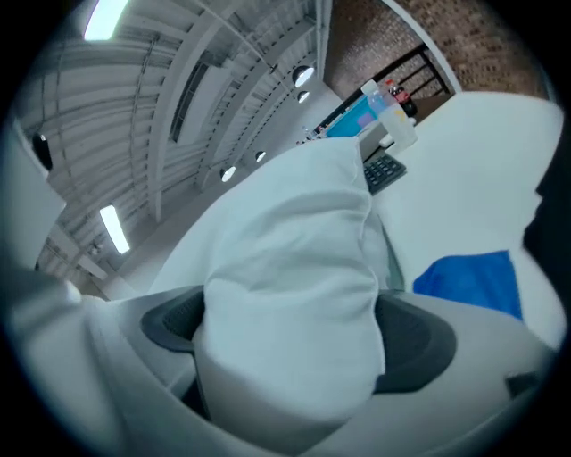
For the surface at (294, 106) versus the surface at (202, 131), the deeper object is the surface at (294, 106).
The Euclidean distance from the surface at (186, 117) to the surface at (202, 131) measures 4.1 feet.
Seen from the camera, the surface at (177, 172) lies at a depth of 9.3 feet.
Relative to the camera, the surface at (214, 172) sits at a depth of 15.8 feet.
